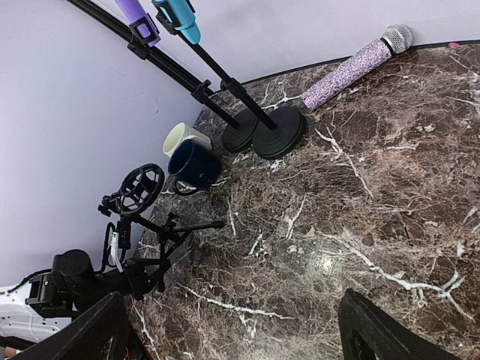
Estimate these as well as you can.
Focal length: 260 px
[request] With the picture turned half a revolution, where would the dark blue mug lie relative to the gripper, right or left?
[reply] right
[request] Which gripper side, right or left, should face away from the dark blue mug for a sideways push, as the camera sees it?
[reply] right
